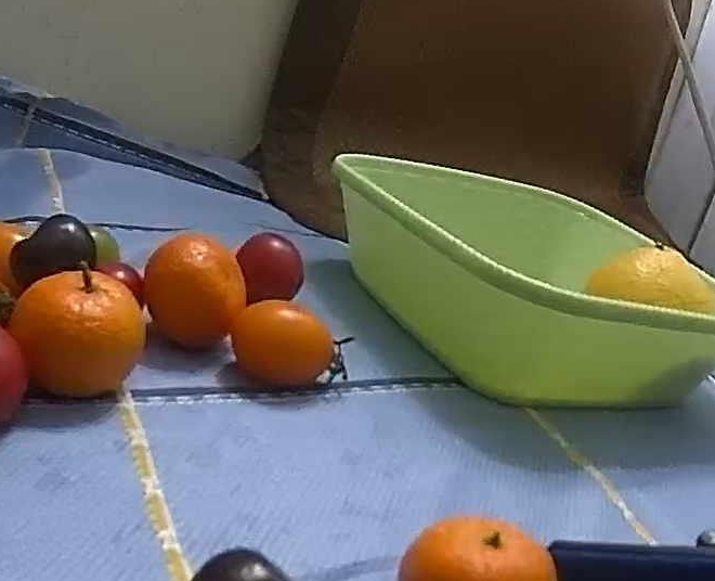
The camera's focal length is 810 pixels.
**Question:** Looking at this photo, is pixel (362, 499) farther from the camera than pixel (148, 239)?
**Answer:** nope

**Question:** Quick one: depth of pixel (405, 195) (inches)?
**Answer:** 16.5 inches

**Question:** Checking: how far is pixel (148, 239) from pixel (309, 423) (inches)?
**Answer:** 6.0 inches

